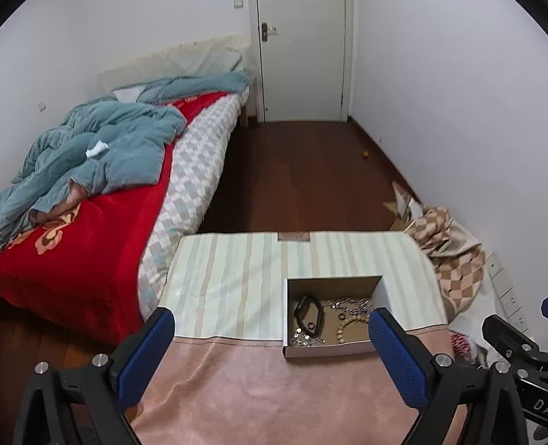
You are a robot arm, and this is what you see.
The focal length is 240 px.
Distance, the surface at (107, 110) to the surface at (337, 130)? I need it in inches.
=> approx. 75.4in
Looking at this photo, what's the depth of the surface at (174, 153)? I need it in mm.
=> approx. 795mm
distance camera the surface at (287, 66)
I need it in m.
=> approx. 1.888m
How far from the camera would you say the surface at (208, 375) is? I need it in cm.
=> approx. 32.1cm
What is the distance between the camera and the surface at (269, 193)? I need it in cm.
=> approx. 140.4cm
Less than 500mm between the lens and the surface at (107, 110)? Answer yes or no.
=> no
